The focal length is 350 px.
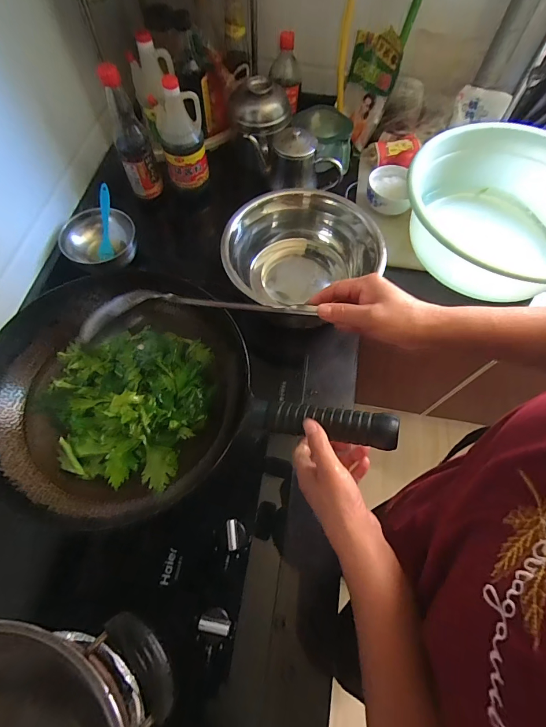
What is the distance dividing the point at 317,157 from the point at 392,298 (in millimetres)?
507

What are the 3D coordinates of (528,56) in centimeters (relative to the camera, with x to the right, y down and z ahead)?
(56.4, -67.8, 78.3)

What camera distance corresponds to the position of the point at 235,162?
0.808 meters

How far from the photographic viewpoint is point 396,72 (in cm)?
75.3

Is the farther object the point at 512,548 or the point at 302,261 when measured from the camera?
the point at 302,261

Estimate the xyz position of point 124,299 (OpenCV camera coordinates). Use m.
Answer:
(-0.158, -0.068, 0.379)

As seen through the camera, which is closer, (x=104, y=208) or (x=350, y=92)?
(x=104, y=208)

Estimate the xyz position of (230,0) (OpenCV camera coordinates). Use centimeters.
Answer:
(-8.7, -74.0, 72.2)

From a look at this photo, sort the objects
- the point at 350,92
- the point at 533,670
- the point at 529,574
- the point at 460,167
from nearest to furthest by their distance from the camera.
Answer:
the point at 533,670, the point at 529,574, the point at 460,167, the point at 350,92

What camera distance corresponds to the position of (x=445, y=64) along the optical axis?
748 mm

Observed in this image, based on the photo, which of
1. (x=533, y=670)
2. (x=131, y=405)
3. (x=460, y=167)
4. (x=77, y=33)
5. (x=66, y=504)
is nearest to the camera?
(x=533, y=670)

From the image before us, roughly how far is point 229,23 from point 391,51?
35.0cm

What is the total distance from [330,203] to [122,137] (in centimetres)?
40.9

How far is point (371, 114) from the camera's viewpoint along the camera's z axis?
83.0 centimetres

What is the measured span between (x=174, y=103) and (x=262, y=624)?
1074 mm

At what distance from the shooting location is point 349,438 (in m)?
0.366

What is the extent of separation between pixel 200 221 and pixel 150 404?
1.815 feet

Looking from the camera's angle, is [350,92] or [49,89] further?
[350,92]

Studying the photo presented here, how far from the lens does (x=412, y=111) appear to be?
0.825 m

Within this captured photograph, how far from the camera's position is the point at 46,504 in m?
0.402

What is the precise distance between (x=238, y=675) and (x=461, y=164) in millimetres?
1098

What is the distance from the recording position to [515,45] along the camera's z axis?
740 mm

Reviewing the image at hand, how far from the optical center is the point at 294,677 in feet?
2.333
